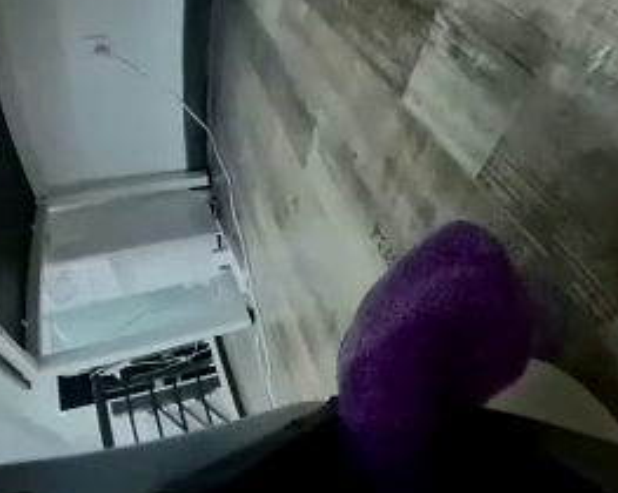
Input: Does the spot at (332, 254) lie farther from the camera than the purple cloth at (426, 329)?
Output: yes
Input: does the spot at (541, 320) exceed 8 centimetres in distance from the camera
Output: yes
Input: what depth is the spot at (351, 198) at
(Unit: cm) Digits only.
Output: 38.3
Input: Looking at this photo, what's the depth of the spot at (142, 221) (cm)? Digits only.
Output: 140.6
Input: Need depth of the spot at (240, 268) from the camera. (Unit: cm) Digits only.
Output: 107.0
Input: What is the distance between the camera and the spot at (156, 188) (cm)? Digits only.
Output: 148.7
